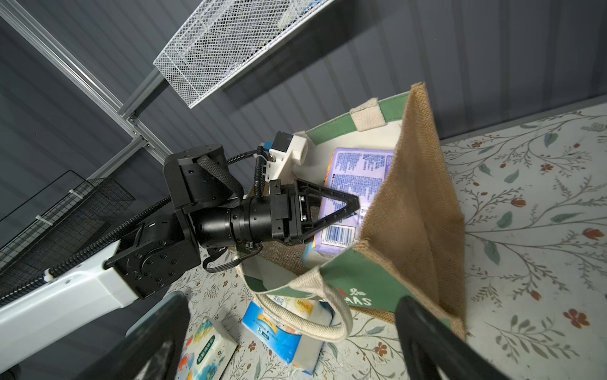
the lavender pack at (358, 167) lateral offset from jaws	right: 7.8 cm
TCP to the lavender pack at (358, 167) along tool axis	18.6 cm
